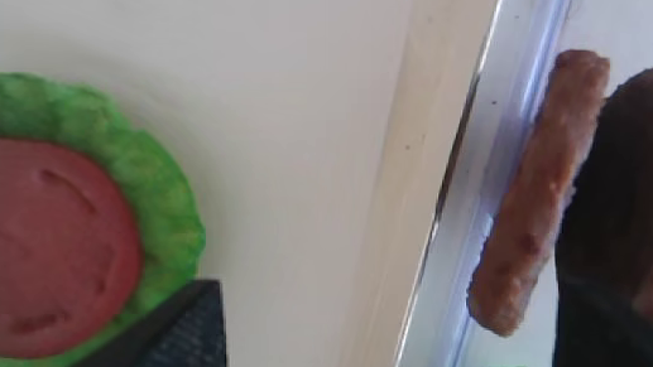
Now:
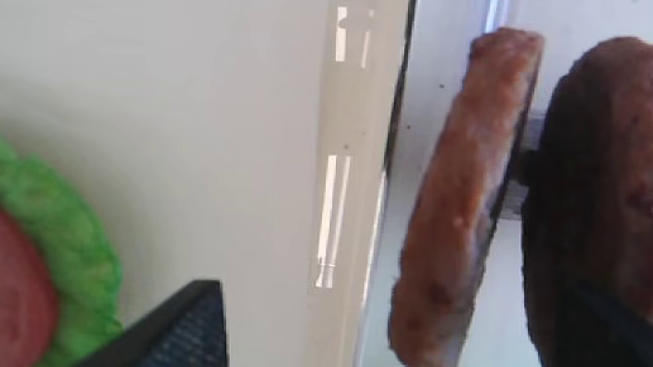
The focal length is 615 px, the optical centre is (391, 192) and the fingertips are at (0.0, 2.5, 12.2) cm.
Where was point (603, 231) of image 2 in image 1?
[651, 209]
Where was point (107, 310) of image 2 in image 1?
[189, 273]
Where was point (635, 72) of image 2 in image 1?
out of view
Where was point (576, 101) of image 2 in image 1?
[622, 116]
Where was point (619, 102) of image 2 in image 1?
out of view
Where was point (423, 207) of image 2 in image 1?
[524, 174]
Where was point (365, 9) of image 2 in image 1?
[441, 31]
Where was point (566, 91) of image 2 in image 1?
[612, 109]
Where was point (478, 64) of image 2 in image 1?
[564, 72]
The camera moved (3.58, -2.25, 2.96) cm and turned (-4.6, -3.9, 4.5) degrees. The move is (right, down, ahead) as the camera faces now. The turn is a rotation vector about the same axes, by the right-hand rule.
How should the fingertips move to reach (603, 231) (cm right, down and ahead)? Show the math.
In image 1: (651, 209)
Lens distortion: small
Corrected for the turn = (651, 209) rotated by (4.6, 3.9, -4.5) degrees = (701, 137)
Disparity in x = 701 − 603 = 98 px
Pixels from centre = 701 − 391 = 310 px
Depth = (focal length × move right − pixels from centre × move ahead) ÷ disparity = (615 × 3.58 − 310 × 2.96) ÷ 98 = (2201.7 − 917.6) ÷ 98 = 1284.1 ÷ 98 = 13.1 cm
Right of the camera = (x − centre x) × depth ÷ focal length = (603 − 391) × 13.1 ÷ 615 = 4.5 cm
Down from the camera = (y − centre y) × depth ÷ focal length = (231 − 192) × 13.1 ÷ 615 = 0.8 cm
Offset = (right, down, depth) − fingertips = (4.5, 0.8, 13.1) − (0.0, 2.5, 12.2) = (4.5, -1.7, 0.9) cm
If I closed now, would that point be between the fingertips? maybe
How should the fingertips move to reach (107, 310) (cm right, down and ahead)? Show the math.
In image 1: (189, 273)
Lens distortion: small
Corrected for the turn = (189, 273) rotated by (4.6, 3.9, -4.5) degrees = (241, 236)
Disparity in x = 241 − 107 = 134 px
Pixels from centre = 241 − 391 = -150 px
Depth = (focal length × move right − pixels from centre × move ahead) ÷ disparity = (615 × 3.58 − (-150) × 2.96) ÷ 134 = (2201.7 − (-444)) ÷ 134 = 2645.7 ÷ 134 = 19.7 cm
Right of the camera = (x − centre x) × depth ÷ focal length = (107 − 391) × 19.7 ÷ 615 = -9.1 cm
Down from the camera = (y − centre y) × depth ÷ focal length = (310 − 192) × 19.7 ÷ 615 = 3.8 cm
Offset = (right, down, depth) − fingertips = (-9.1, 3.8, 19.7) − (0.0, 2.5, 12.2) = (-9.1, 1.3, 7.5) cm
If I closed now, would that point be between the fingertips? no
